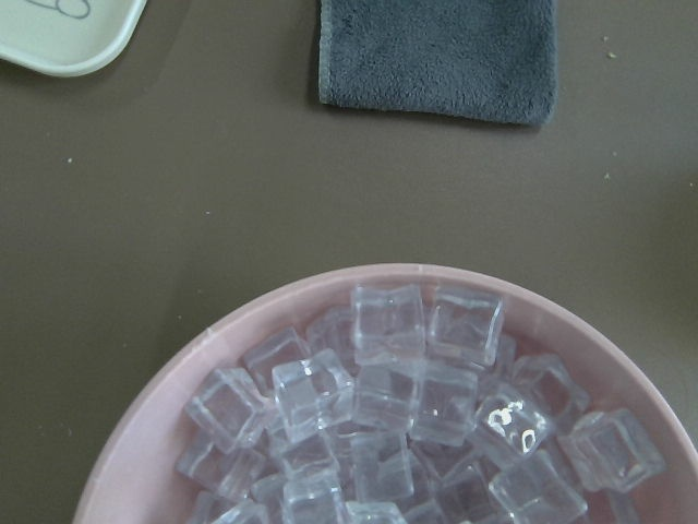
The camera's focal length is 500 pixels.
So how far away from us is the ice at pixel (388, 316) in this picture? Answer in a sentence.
Looking through the camera, the ice at pixel (388, 316) is about 6.8 inches away.
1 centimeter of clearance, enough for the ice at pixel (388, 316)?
No.
